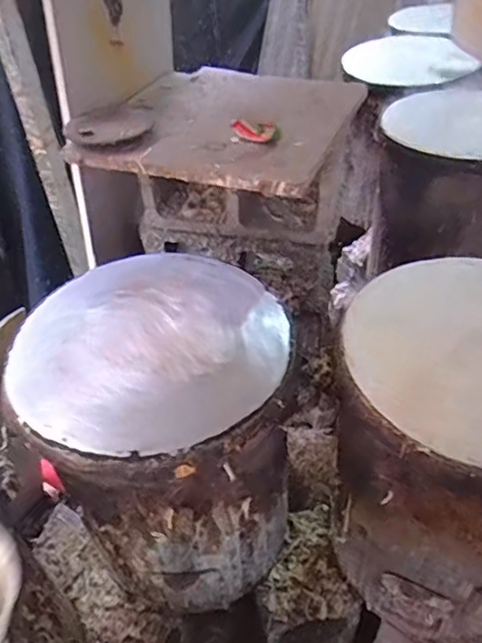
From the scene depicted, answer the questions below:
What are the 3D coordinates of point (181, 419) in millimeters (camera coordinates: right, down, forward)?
(-71, 117, 658)

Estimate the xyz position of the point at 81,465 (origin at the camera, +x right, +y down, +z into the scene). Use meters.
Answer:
(-0.181, 0.164, 0.631)

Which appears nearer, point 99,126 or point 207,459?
point 207,459

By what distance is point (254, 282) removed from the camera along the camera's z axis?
32.69 inches

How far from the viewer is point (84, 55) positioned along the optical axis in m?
0.937

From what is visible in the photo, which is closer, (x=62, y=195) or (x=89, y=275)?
(x=89, y=275)

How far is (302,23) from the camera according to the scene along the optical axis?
216.8cm

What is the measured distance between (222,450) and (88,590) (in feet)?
1.816

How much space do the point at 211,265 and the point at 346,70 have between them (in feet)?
3.466

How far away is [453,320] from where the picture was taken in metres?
0.728

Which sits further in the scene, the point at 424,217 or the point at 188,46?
the point at 188,46

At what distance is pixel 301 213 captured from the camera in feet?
3.549

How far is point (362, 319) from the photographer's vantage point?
747mm

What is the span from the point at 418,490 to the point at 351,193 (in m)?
1.272

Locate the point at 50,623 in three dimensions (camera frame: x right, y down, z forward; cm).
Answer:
(-26.6, 42.3, 77.4)

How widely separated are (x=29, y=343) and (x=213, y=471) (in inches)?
12.11

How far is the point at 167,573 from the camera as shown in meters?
0.836

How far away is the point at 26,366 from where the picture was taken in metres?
0.726

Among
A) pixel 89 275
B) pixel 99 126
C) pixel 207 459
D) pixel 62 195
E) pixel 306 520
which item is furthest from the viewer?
pixel 62 195

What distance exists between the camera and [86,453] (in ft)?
2.061

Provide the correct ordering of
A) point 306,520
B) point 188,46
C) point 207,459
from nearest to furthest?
point 207,459, point 306,520, point 188,46

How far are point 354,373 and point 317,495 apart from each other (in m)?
0.636

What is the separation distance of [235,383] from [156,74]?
0.751 metres
